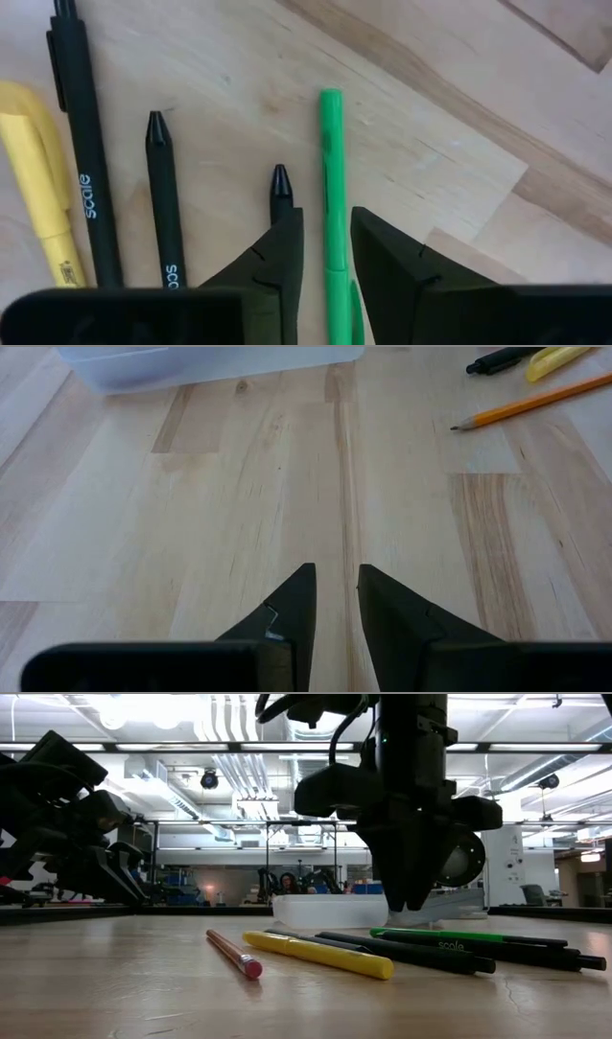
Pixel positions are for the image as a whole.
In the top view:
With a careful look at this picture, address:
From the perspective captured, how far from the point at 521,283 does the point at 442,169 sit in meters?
0.072

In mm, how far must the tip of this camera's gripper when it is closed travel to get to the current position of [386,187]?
38

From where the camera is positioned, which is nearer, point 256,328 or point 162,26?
point 256,328

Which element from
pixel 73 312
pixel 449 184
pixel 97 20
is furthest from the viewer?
pixel 449 184

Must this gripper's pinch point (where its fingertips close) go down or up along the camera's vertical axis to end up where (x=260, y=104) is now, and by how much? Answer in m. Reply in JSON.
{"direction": "up", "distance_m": 0.045}

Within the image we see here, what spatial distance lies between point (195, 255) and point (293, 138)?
0.224 ft

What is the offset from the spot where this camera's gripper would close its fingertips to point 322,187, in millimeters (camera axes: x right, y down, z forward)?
(-2, -12, 24)

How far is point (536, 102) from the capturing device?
12.7cm

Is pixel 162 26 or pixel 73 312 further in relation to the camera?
pixel 162 26

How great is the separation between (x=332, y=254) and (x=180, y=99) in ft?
0.296

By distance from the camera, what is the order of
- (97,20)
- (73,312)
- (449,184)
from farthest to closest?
(449,184)
(97,20)
(73,312)

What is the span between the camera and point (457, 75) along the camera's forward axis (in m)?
0.124

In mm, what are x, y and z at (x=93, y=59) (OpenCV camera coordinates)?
(-80, -43, 118)

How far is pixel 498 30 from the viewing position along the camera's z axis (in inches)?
4.73

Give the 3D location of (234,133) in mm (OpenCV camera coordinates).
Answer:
(-27, -15, 127)

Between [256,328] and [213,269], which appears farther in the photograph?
[213,269]

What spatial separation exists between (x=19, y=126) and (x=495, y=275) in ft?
0.688

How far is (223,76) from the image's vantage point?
12.1 centimetres

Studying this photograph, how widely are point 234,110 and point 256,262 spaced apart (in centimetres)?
7.4

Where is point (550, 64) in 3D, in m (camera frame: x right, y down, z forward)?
(0.099, -0.043, 0.124)

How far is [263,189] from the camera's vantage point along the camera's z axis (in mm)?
133

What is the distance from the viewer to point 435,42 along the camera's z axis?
0.121 metres

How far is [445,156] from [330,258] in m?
0.066

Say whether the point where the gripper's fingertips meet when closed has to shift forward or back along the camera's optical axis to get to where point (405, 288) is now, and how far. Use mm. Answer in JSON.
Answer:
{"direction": "back", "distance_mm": 43}

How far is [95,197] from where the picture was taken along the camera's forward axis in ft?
0.403

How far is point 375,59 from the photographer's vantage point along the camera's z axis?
12.2 cm

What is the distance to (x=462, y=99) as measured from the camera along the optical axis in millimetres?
126
